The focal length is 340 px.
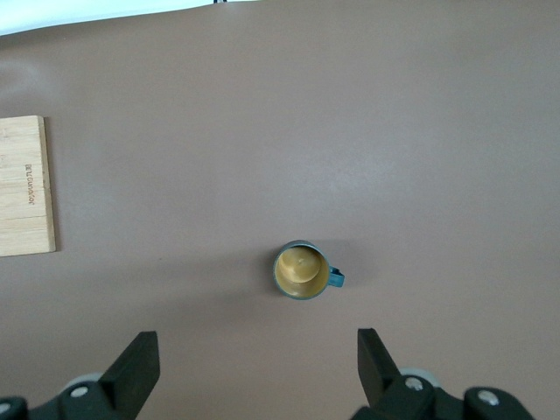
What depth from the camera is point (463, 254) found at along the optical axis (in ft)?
1.861

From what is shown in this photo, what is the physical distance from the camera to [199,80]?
0.584 meters

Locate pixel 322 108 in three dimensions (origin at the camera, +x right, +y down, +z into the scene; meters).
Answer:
(0.069, -0.175, 0.576)

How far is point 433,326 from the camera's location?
22.38 inches

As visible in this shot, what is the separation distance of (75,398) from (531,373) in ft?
2.297

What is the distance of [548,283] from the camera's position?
0.562 metres

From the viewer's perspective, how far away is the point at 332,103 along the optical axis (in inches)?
22.67

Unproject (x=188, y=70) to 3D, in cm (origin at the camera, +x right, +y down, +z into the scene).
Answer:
(-16.2, -24.5, 58.5)

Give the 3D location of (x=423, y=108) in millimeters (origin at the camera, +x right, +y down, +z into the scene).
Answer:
(240, -174, 570)

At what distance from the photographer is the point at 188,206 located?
58.4 cm

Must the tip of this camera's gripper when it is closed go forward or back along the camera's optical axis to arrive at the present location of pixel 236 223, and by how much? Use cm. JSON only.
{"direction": "forward", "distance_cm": 41.7}

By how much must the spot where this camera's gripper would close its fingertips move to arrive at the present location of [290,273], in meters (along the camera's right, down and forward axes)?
(0.026, 0.045, 0.411)

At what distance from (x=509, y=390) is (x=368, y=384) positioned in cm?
60.6

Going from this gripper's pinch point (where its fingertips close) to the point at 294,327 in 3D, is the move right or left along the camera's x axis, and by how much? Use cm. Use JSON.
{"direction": "right", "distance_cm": 3.2}

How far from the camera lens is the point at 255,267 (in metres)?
0.580

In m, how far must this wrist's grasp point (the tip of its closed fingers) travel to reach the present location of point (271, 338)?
0.443

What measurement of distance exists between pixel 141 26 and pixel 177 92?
13.4 centimetres

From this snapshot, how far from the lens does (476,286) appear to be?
56.6 cm

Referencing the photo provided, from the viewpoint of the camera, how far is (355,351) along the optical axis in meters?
0.573

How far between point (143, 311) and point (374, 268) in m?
0.405

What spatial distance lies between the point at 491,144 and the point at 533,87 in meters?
0.118

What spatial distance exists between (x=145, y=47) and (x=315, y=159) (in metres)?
0.356
